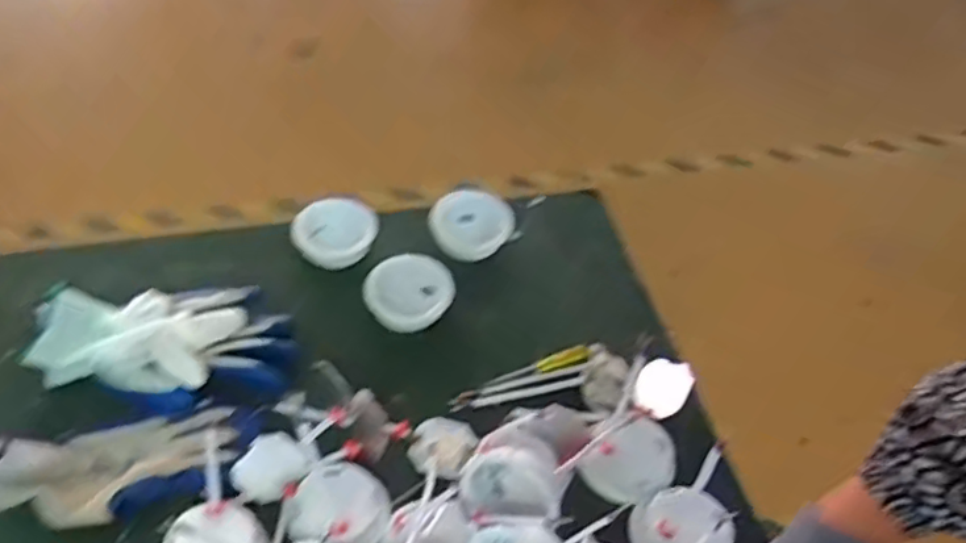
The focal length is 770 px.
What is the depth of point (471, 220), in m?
0.706
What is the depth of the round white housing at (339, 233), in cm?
70.9
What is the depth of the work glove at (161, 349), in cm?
61.7
